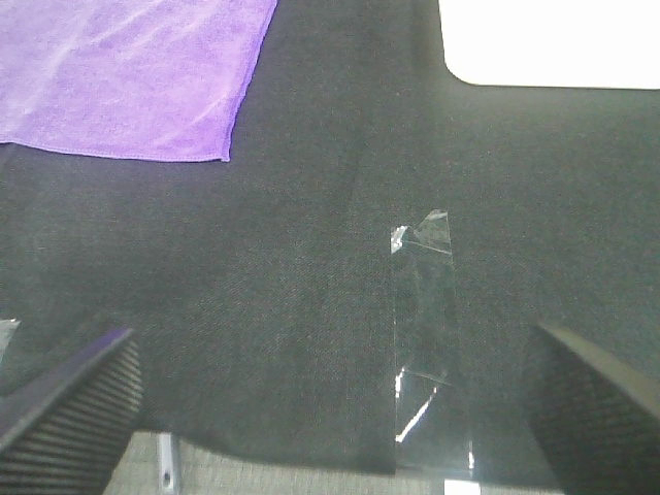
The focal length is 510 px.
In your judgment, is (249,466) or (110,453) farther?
(249,466)

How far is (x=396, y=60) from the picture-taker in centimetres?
47.8

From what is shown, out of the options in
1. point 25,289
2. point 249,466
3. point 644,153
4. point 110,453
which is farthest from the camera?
point 644,153

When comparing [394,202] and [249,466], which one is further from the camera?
[394,202]

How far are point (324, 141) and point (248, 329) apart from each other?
6.71 inches

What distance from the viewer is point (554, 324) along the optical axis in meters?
0.34

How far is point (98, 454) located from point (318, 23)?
1.578 feet

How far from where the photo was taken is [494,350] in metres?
0.33

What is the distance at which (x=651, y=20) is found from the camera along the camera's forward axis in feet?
1.67

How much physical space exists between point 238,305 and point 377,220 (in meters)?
0.12

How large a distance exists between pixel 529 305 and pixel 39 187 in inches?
14.56

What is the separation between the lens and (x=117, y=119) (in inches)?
17.34

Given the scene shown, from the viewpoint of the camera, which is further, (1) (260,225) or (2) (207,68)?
(2) (207,68)

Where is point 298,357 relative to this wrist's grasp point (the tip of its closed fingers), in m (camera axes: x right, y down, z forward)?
(-0.020, 0.050, 0.207)

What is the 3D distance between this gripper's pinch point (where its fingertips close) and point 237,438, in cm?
21.0

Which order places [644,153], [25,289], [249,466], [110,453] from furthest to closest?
[644,153], [25,289], [249,466], [110,453]

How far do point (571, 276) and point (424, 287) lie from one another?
102 millimetres

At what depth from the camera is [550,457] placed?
0.363 ft

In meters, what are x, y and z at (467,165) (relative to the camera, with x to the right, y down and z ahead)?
(0.109, -0.051, 0.411)

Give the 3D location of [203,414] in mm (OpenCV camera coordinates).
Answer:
(-75, 110, 309)

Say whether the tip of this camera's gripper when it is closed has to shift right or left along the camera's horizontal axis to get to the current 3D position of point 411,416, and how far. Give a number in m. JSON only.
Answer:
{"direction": "right", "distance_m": 0.049}

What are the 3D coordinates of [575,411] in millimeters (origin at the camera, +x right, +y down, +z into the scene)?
(47, 35, 100)

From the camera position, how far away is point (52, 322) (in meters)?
0.34

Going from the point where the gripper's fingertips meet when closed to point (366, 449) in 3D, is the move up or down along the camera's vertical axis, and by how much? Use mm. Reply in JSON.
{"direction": "down", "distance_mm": 96}

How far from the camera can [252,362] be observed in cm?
32.6

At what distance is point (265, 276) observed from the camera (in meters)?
0.36

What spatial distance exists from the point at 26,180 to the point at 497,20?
445 mm
